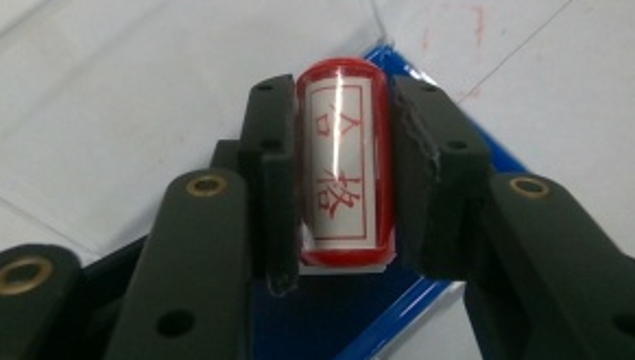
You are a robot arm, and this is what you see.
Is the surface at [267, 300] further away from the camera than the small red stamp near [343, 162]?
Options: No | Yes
Yes
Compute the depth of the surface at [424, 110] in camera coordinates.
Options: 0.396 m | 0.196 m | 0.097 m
0.097 m
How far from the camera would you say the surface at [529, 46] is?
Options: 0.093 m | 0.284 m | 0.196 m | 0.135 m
0.196 m
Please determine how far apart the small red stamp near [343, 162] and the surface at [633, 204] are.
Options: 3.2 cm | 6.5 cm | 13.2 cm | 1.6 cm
13.2 cm
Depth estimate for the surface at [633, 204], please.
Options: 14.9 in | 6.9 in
6.9 in
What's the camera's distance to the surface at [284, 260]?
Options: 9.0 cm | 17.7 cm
9.0 cm
